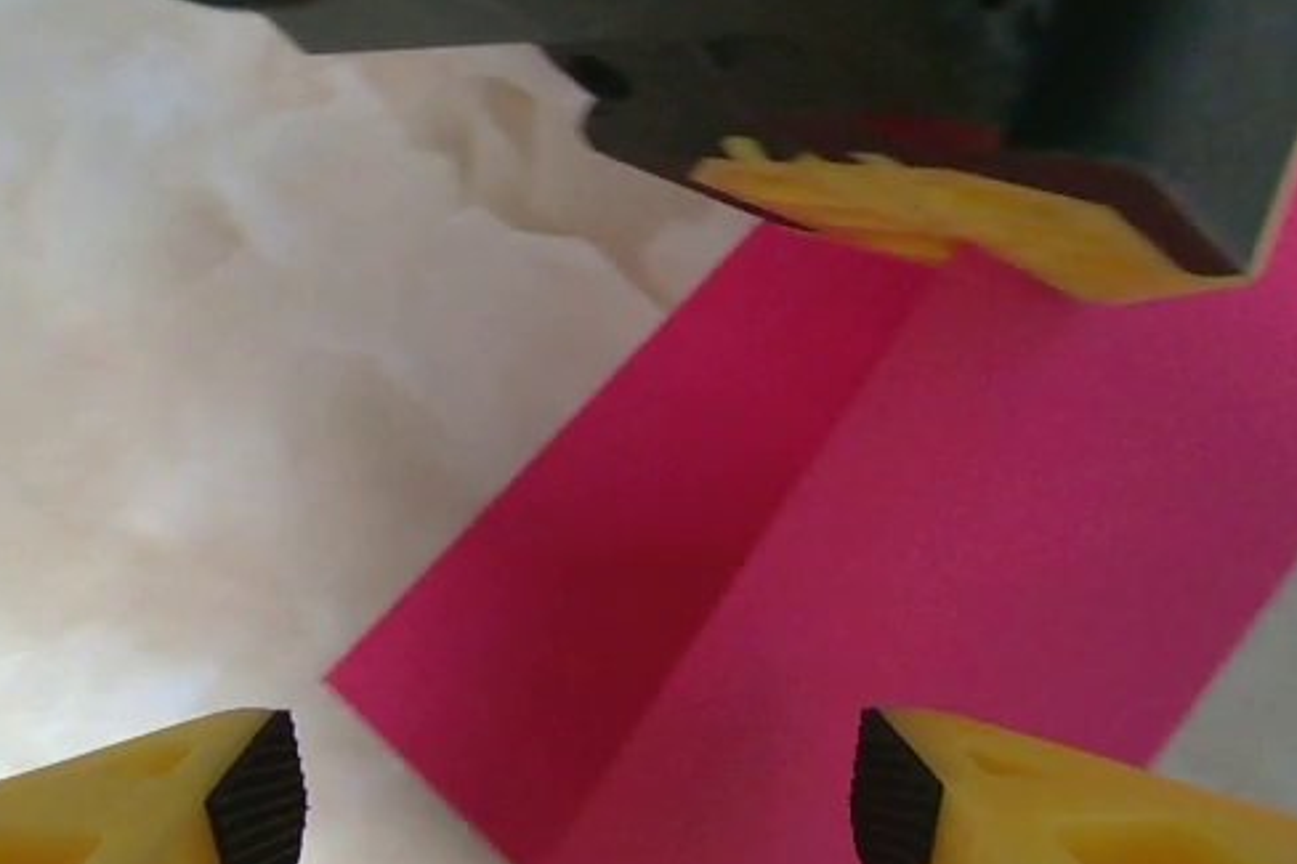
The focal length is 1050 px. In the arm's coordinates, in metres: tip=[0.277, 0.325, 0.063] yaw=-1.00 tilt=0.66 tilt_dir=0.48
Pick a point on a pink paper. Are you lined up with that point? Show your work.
Pink paper: pixel (524, 657)
Where the gripper would land if lowered straight down: (551, 697)
Offset right in the image ≈ -0.004 m
Offset up in the image ≈ 0.005 m
Image right, in the arm's axes = (cos(yaw), sin(yaw)) = (cos(-1.00), sin(-1.00)) = (0.540, -0.841)
Image up, in the arm's axes = (-sin(yaw), cos(yaw)) = (0.841, 0.540)
Move = offset right · image right + offset up · image up = -0.004 · (0.540, -0.841) + 0.005 · (0.841, 0.540) = (0.002, 0.006) m
New position = tip + move = (0.277, 0.325) + (0.002, 0.006) = (0.279, 0.331) m
Distance to move = √(0.002² + 0.006²) = 0.006 m
Lined up (within 0.02 m)? 0.006 < 0.02, so yes
